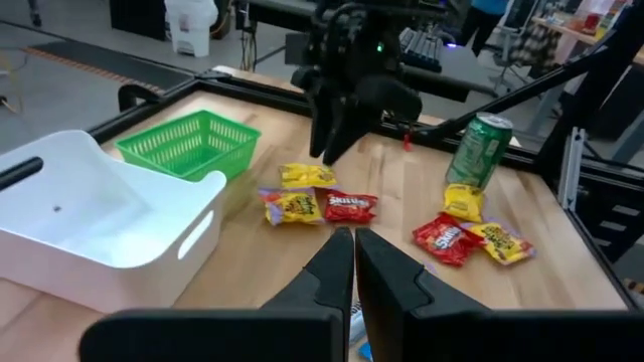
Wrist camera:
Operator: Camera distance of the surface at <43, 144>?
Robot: Estimated at 32.4 centimeters.
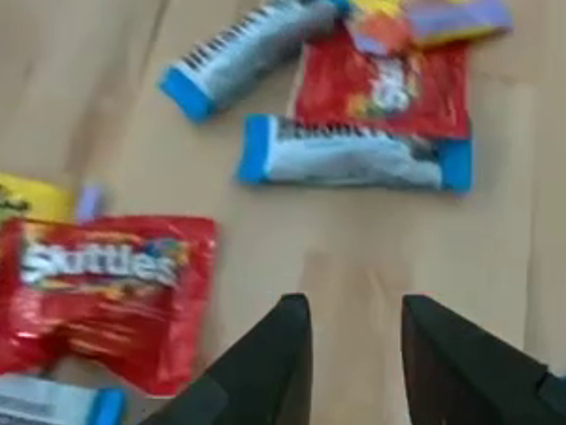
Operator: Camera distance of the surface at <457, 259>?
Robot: Estimated at 23.8 centimeters.
